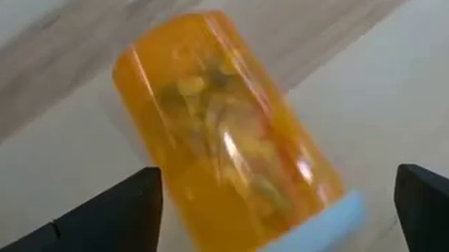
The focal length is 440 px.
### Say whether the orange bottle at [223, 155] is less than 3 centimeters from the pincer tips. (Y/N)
Y

